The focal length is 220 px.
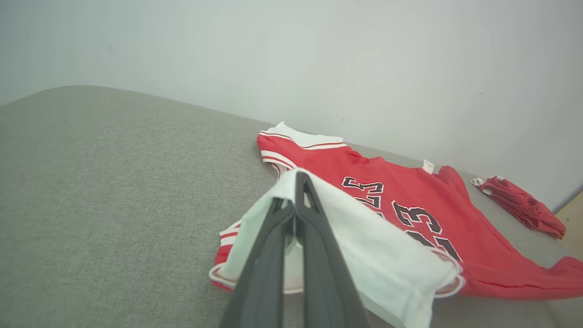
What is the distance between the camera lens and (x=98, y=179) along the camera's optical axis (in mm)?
218

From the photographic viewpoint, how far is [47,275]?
0.146m

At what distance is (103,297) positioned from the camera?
149 mm

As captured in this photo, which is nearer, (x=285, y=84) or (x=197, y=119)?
(x=197, y=119)

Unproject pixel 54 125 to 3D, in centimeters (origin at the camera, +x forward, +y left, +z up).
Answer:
(26.6, 30.1, 6.1)

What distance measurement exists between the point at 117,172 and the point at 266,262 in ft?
0.798

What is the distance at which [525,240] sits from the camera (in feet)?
1.322

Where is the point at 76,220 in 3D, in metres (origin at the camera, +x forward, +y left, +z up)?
(0.181, 0.183, -0.040)

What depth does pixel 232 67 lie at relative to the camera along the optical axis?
21.53 inches

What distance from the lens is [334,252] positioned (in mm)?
69

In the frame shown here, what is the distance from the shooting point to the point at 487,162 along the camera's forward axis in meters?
0.800

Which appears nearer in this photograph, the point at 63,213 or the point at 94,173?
the point at 63,213

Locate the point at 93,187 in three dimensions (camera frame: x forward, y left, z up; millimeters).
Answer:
(209, 193, -13)

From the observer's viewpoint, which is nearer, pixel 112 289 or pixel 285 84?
pixel 112 289

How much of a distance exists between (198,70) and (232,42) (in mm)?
111

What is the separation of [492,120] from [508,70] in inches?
6.30

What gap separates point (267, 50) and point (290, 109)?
0.523 ft

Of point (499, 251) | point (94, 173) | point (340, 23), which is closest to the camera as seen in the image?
point (94, 173)

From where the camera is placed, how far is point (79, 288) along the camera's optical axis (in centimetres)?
14.8

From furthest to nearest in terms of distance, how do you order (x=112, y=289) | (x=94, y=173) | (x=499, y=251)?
(x=499, y=251) → (x=94, y=173) → (x=112, y=289)

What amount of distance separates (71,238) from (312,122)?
0.576 meters

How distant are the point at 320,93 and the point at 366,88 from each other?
13.0cm

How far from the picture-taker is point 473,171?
0.816m
